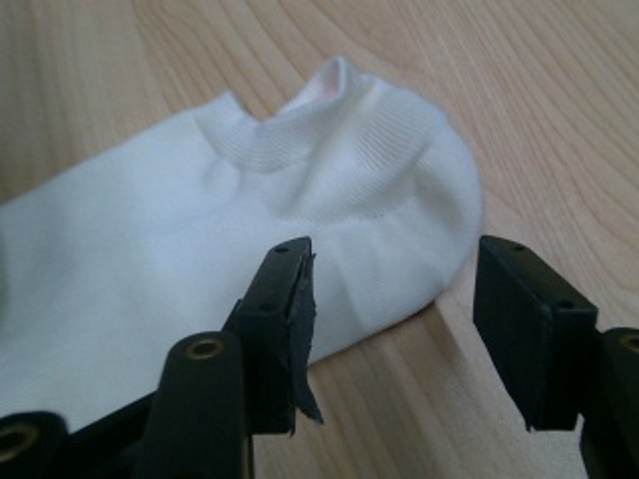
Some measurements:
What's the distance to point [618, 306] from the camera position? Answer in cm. 11.8cm
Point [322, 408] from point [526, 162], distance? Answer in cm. 9.8cm
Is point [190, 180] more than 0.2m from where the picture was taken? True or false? false
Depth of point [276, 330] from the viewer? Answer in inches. 2.6in
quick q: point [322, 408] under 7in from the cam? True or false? true
